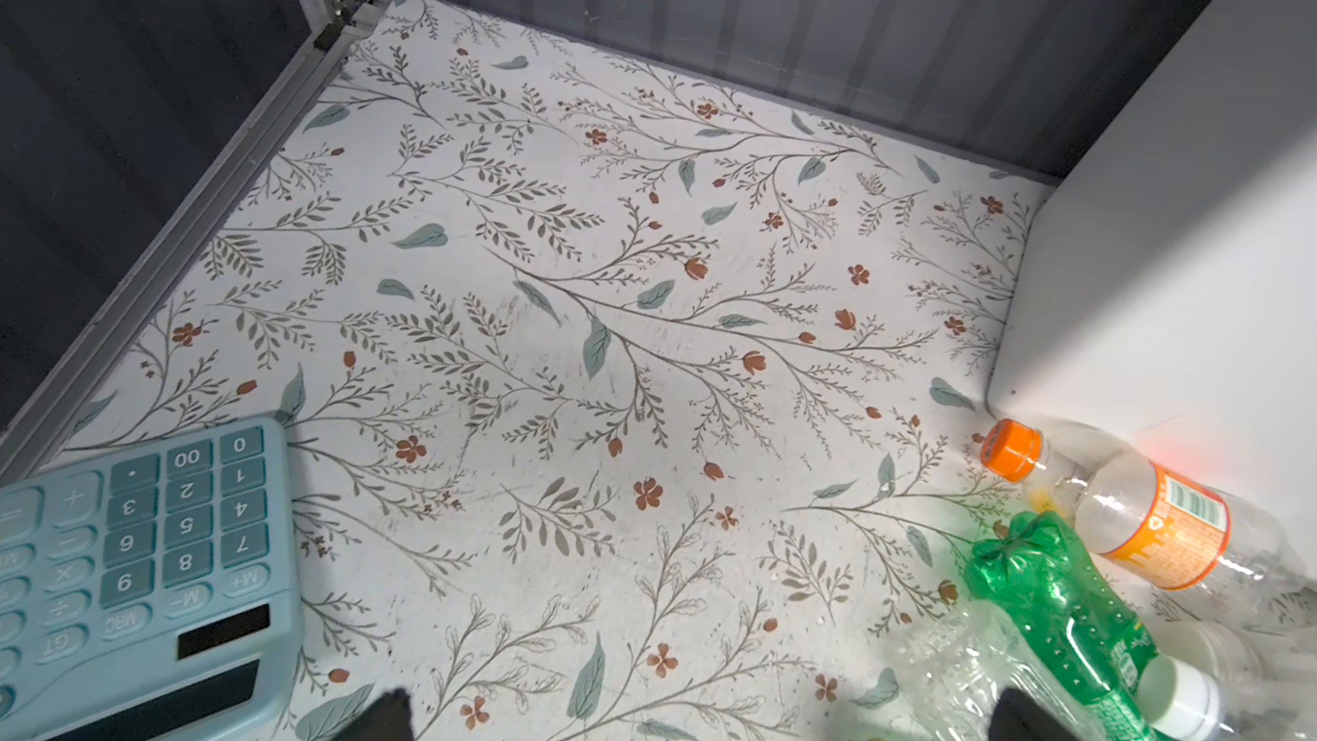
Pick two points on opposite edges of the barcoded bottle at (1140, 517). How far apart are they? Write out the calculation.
Actual size ~ 5.2 cm
Edge pixels: (1118, 563), (1165, 468)
Size in the image = sqrt((1165 - 1118)**2 + (563 - 468)**2) = 106 px
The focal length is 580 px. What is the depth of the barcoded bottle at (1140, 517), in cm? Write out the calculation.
Distance from the camera = focal length * actual size / size in the image = 580 * 5.2 / 106 = 28.5 cm
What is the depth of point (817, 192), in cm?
43.8
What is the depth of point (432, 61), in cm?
43.2
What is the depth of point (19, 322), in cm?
32.1
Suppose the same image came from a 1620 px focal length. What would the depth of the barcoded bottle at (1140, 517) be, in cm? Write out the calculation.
Distance from the camera = focal length * actual size / size in the image = 1620 * 5.2 / 106 = 79.5 cm
